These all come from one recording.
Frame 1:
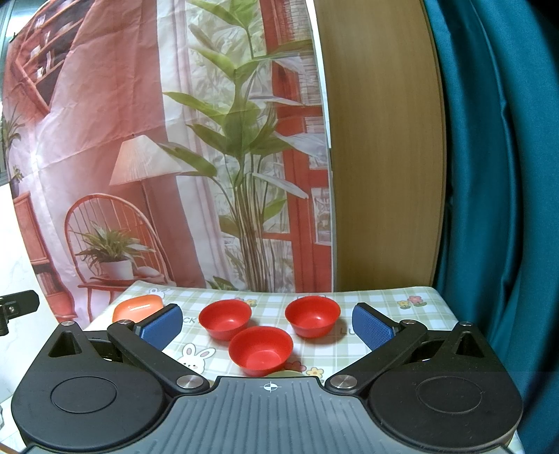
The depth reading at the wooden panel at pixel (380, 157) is 22.7 inches.
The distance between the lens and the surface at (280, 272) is 28.8 inches.
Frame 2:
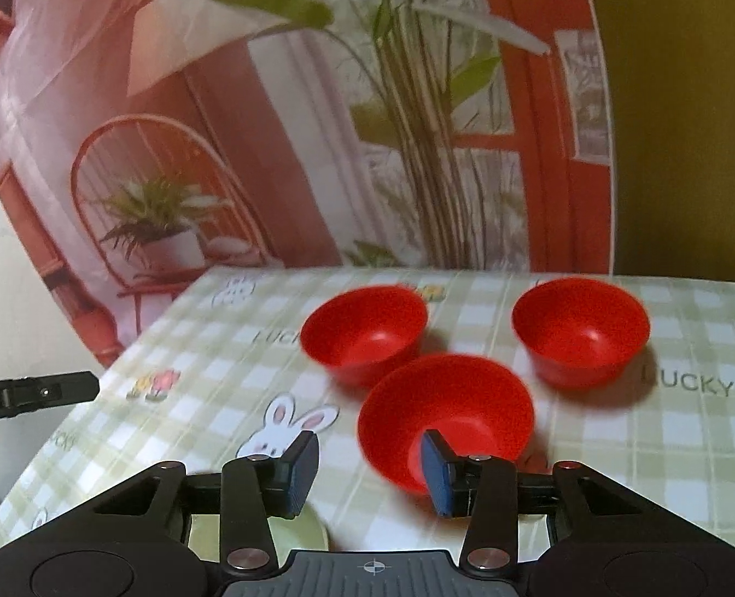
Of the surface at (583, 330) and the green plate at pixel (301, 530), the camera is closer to the green plate at pixel (301, 530).
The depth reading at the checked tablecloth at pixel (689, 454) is 8.3 inches.
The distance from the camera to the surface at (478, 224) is 19.7 inches.
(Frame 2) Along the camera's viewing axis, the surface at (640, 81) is 12.4 inches out.
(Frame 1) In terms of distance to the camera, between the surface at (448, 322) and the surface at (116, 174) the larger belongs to the surface at (116, 174).
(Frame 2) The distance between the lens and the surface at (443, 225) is 20.7 inches.
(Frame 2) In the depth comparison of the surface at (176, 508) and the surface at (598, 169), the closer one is the surface at (176, 508).
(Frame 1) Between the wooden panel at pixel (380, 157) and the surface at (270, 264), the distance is 16.2 inches.
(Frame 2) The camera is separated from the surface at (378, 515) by 10.0 inches.
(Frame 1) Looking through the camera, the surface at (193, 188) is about 25.8 inches away.
